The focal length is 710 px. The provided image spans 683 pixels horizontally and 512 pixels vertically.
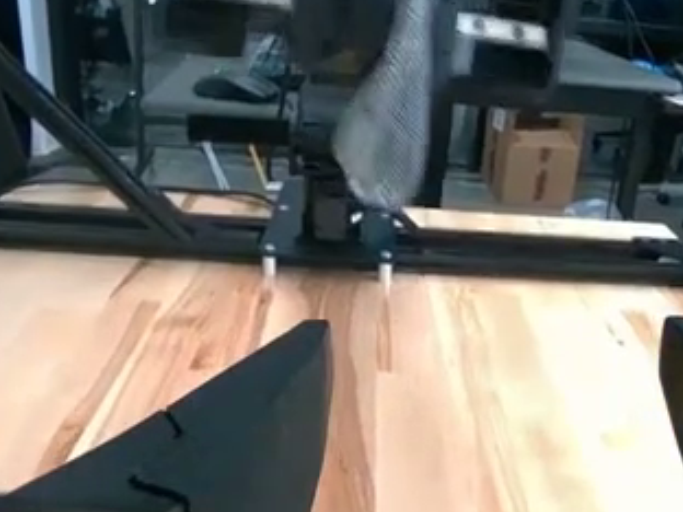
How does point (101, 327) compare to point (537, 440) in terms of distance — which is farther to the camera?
point (101, 327)

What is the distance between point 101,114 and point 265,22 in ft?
11.55

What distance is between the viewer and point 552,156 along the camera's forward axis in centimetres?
320.8

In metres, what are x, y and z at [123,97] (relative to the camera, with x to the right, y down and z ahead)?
(-1.044, -0.778, 3.569)

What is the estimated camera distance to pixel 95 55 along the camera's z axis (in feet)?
11.57

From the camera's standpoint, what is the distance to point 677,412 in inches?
3.69

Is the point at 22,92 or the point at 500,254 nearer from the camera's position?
the point at 22,92

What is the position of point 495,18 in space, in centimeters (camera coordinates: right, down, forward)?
(6.9, -10.7, 30.6)

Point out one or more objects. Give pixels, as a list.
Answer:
- blurred grey strand (390,71)

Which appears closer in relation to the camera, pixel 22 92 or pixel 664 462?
pixel 664 462

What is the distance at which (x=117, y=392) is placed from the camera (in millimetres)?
486

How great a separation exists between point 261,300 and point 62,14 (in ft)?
10.77

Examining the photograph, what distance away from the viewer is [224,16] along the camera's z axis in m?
0.32

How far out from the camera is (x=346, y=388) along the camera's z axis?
0.50m

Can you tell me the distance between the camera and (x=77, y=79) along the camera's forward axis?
3538 mm

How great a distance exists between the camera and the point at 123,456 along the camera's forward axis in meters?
0.07

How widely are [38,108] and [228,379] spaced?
61.3cm

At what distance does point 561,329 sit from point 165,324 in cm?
32.0
